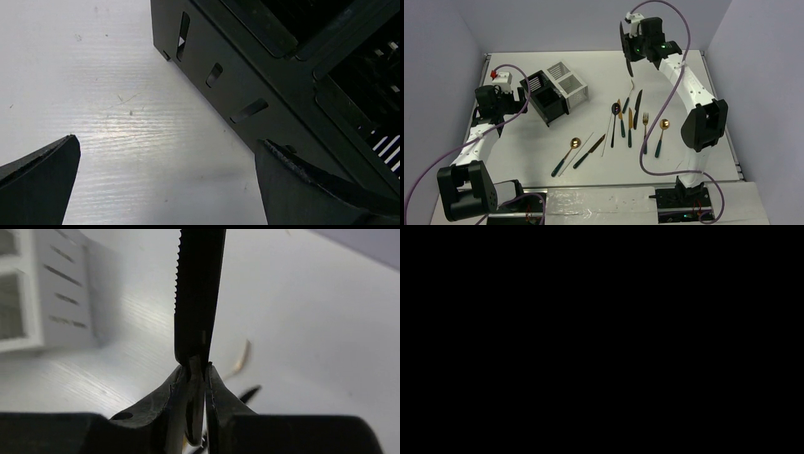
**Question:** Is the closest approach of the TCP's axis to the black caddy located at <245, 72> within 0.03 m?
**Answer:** No.

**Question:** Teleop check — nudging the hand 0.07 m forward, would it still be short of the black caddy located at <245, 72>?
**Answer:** No.

